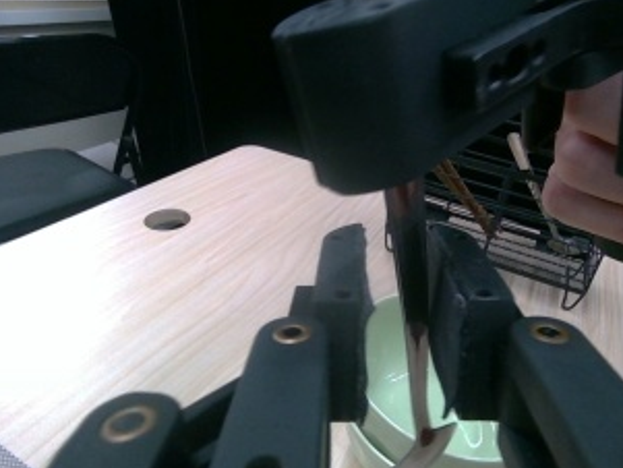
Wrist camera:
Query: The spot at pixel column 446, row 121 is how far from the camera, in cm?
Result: 6.6 centimeters.
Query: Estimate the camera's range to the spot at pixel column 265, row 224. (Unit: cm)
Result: 52.2 centimeters.
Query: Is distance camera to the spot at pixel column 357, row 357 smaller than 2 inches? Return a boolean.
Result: False
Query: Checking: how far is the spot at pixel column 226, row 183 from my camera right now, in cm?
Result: 61.2 centimeters.
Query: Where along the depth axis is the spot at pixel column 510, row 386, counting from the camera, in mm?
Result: 70 millimeters.
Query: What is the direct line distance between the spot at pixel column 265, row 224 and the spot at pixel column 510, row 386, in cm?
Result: 46.1 centimeters.
